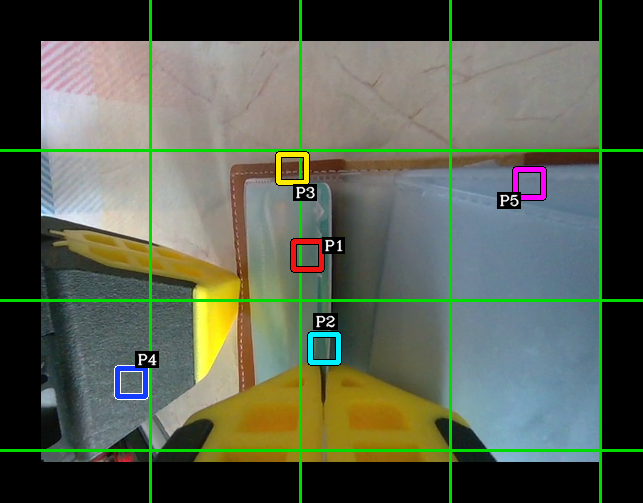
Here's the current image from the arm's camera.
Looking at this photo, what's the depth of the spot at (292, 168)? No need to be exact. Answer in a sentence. It's about 112 millimetres away.
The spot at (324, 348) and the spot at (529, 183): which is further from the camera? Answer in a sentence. The spot at (324, 348) lies farther out.
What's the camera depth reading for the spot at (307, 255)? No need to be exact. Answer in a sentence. The spot at (307, 255) sits about 105 millimetres away.
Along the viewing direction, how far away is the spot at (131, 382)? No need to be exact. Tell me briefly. 98 millimetres from the camera.
